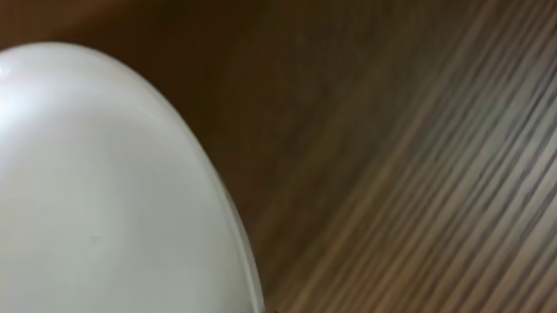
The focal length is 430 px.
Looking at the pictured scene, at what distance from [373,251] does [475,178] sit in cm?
5.5

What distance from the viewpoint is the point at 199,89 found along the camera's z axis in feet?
0.605

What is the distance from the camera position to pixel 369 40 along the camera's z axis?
18.8cm

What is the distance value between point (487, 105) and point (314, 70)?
3.01 inches

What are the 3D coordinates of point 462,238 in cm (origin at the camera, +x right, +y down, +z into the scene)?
(8.0, 3.6, 19.0)

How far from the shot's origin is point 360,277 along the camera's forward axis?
0.188 meters

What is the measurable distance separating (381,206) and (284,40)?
83 millimetres

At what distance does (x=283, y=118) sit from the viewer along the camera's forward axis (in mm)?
186

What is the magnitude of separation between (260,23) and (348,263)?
11.0 cm

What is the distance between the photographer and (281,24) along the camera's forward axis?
18.6 cm

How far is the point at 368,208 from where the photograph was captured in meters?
0.188

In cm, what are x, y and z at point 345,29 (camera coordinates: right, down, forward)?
(2.8, -5.4, 18.8)

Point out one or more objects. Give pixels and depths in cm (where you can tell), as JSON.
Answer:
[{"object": "white plate", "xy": [53, 257]}, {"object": "blurred table", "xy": [478, 138], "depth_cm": 19.1}]

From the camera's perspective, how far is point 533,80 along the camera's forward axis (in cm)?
19.2

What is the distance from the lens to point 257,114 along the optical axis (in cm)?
18.6
